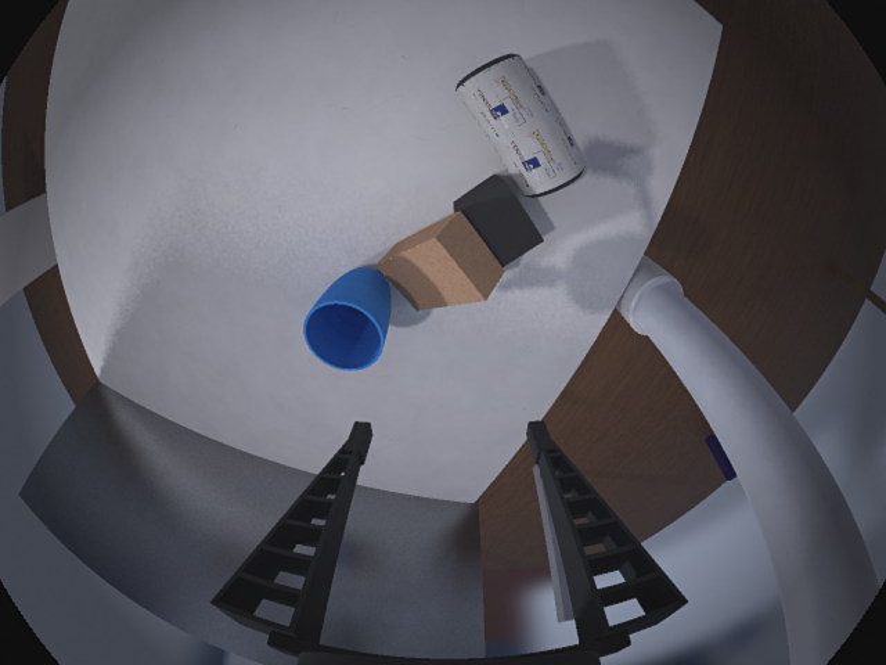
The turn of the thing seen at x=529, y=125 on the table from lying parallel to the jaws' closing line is 57°.
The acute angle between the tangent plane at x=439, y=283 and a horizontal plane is 40°.
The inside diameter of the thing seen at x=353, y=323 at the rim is 7.3 centimeters.
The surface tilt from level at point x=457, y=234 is 50°.
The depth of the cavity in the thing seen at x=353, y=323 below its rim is 8.9 centimeters.
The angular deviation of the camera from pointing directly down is 34°.
